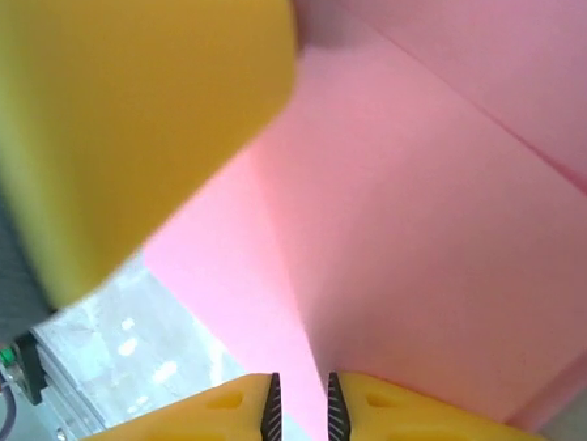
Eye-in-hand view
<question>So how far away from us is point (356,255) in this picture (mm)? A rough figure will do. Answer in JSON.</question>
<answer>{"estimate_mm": 85}</answer>
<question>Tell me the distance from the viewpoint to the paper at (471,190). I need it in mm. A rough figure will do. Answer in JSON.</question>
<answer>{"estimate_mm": 66}</answer>
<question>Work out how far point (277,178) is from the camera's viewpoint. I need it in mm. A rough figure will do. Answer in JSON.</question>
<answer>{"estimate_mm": 92}</answer>
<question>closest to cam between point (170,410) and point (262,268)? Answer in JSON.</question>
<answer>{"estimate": "point (170,410)"}</answer>
